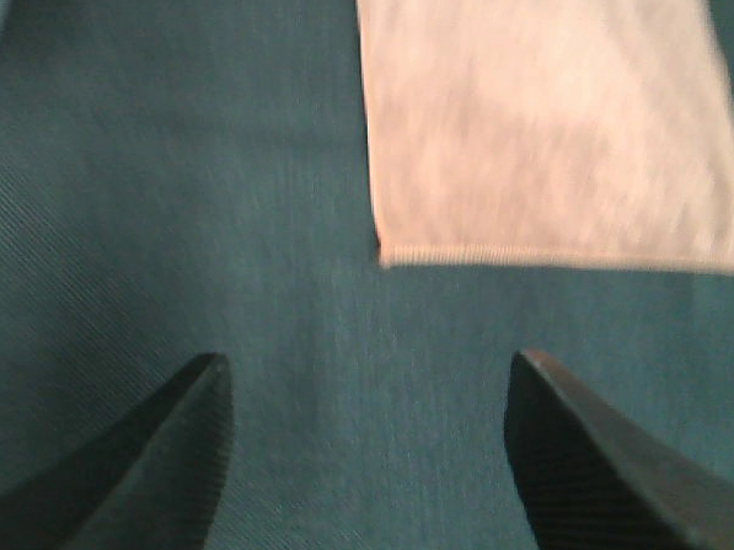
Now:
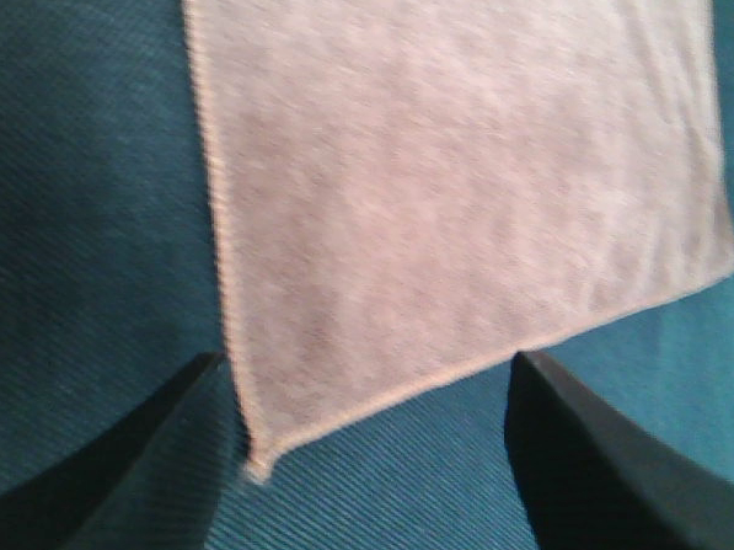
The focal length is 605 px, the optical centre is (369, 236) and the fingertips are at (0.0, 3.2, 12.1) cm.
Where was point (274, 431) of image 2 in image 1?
[392, 239]
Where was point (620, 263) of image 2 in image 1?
[645, 229]
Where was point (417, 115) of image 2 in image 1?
[481, 118]
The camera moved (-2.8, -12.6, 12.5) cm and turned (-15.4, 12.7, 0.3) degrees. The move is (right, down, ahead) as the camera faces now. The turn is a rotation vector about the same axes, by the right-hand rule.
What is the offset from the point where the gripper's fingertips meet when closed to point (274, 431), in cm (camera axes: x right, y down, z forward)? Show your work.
Match in image 1: (392, 239)
Lens distortion: small
Corrected for the turn = (392, 239) rotated by (15.4, -12.7, -0.3) degrees = (254, 71)
Parallax in y = 71 - 431 = -360 px
Pixels from centre = 71 - 236 = -165 px
Depth = (focal length × move down - pixels from centre × move ahead) / parallax = (605 × (-12.6) - (-165) × 12.5) / (-360) = (-7623 - (-2062.5)) / (-360) = -5560.5 / (-360) = 15.4 cm
Right of the camera = (x - centre x) × depth / focal length = (274 - 369) × 15.4 / 605 = -2.4 cm
Down from the camera = (y - centre y) × depth / focal length = (431 - 236) × 15.4 / 605 = 5.0 cm
Offset = (right, down, depth) - fingertips = (-2.4, 5.0, 15.4) - (0.0, 3.2, 12.1) = (-2.4, 1.8, 3.3) cm
Is that point where the fingertips would close? no
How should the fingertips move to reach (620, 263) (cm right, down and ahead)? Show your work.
Match in image 1: (645, 229)
Lens distortion: small
Corrected for the turn = (645, 229) rotated by (15.4, -12.7, -0.3) degrees = (502, 67)
Parallax in y = 67 - 263 = -196 px
Pixels from centre = 67 - 236 = -169 px
Depth = (focal length × move down - pixels from centre × move ahead) / parallax = (605 × (-12.6) - (-169) × 12.5) / (-196) = (-7623 - (-2112.5)) / (-196) = -5510.5 / (-196) = 28.1 cm
Right of the camera = (x - centre x) × depth / focal length = (620 - 369) × 28.1 / 605 = 11.7 cm
Down from the camera = (y - centre y) × depth / focal length = (263 - 236) × 28.1 / 605 = 1.3 cm
Offset = (right, down, depth) - fingertips = (11.7, 1.3, 28.1) - (0.0, 3.2, 12.1) = (11.7, -1.9, 16.0) cm
Is that point where the fingertips would close? no
